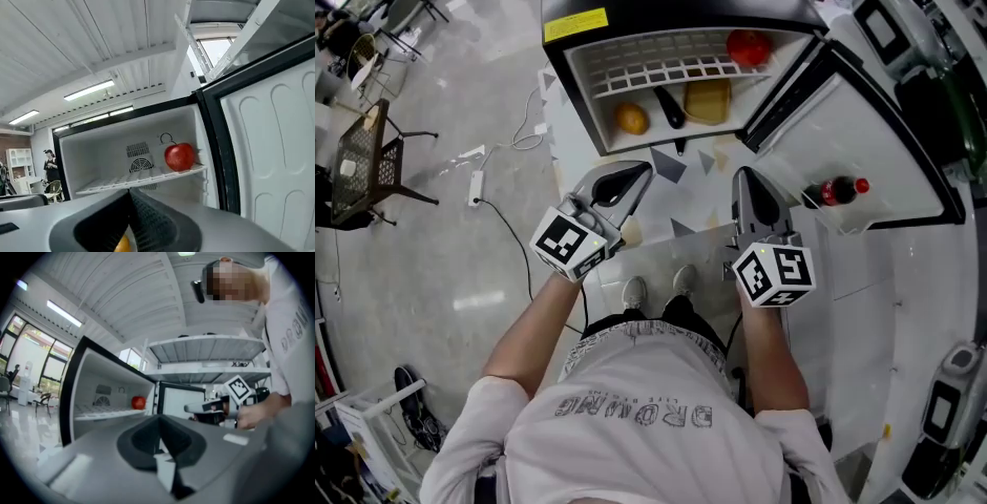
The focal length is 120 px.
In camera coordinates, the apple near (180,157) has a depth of 31 cm.
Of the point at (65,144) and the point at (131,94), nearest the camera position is the point at (65,144).
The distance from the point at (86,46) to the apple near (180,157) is 220 cm.
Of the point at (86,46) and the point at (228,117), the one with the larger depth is the point at (86,46).
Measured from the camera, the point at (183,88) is 403 cm away.
